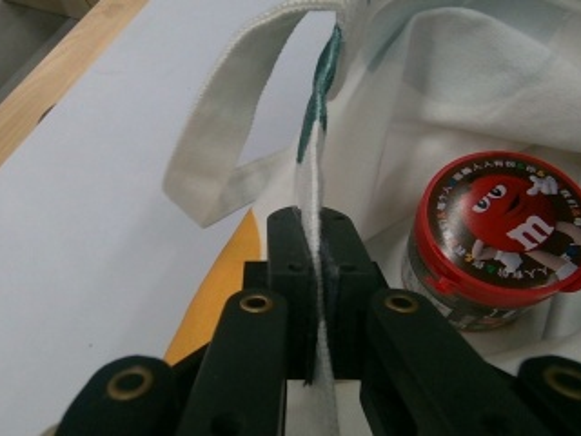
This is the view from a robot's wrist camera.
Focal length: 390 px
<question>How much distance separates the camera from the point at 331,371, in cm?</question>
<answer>Around 8.1 cm.</answer>
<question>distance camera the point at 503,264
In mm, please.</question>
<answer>Around 152 mm.</answer>
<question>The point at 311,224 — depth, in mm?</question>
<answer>Around 96 mm.</answer>
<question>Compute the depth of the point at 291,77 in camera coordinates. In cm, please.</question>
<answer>Around 31.1 cm.</answer>
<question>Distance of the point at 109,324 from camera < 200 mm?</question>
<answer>No.</answer>
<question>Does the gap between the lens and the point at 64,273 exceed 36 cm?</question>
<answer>No.</answer>
